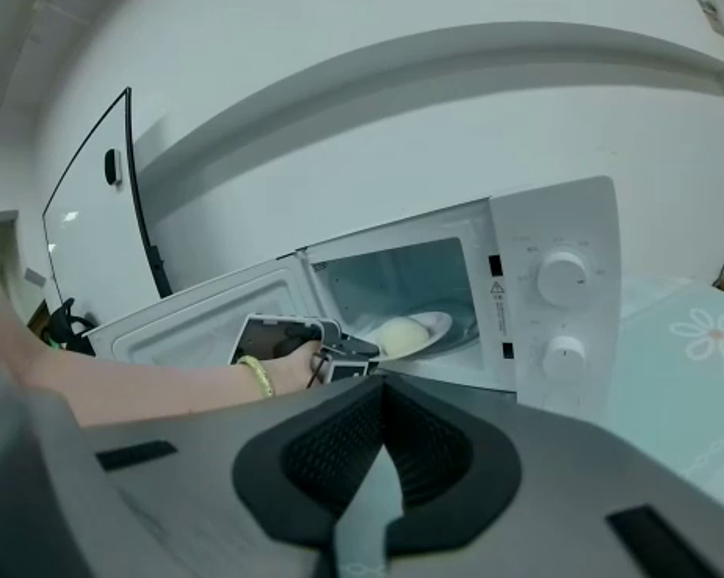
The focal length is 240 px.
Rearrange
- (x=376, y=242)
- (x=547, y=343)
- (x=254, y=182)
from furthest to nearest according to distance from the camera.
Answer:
(x=254, y=182) → (x=376, y=242) → (x=547, y=343)

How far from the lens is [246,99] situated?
537mm

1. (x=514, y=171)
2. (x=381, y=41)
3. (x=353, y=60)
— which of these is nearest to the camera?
(x=381, y=41)

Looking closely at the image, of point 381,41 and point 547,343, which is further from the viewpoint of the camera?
point 381,41

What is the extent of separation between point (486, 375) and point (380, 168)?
62.8cm

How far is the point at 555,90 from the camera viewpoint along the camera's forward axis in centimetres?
46.7

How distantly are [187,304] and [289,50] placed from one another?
2.309 ft

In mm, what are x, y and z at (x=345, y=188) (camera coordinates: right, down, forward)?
(-56, -315, 702)

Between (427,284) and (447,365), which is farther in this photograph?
(427,284)

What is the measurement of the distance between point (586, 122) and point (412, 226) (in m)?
0.877

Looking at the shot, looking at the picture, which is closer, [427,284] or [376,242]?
[376,242]

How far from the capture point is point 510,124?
54.5 centimetres

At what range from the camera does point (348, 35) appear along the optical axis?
0.423m

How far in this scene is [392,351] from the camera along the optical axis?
1.218 feet

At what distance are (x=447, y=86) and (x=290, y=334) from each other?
803 millimetres

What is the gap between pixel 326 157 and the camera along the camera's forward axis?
2.229 ft

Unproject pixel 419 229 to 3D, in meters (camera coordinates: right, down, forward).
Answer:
(0.064, -0.067, 0.255)

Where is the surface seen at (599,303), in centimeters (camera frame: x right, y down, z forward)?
(18.8, 1.8, 13.8)

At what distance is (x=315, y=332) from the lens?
28.0cm

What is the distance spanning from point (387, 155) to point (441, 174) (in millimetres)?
175

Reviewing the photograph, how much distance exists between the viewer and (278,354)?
0.911ft

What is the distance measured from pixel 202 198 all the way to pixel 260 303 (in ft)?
2.354

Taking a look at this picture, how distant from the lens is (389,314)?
1.898 ft
